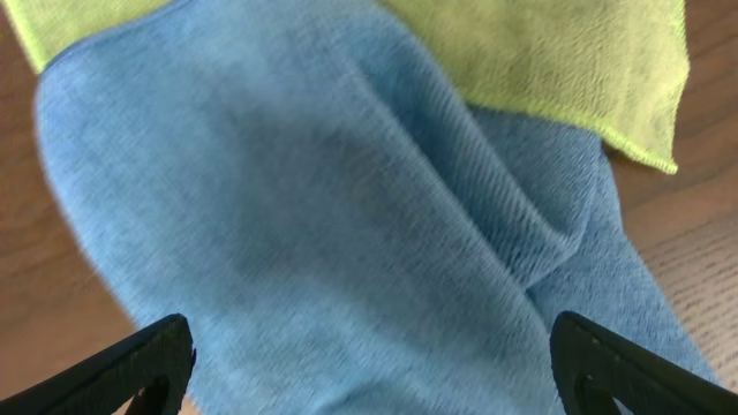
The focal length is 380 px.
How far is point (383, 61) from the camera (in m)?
0.119
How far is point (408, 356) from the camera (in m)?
0.127
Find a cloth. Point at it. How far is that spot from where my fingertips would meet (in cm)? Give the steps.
Where the fingertips would meet: pixel (364, 343), depth ≈ 9.5 cm
Cloth: pixel (370, 226), depth ≈ 12.2 cm
Ahead = object depth - fingertip depth = 12.2 - 9.5 = 2.7 cm
Right of the fingertips ≈ 0.2 cm
Down from the fingertips ≈ -2.8 cm
Total distance = √(ahead² + right² + down²) = √(2.7² + 0.2² + (-2.8)²) = 3.9 cm
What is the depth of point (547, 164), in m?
0.126
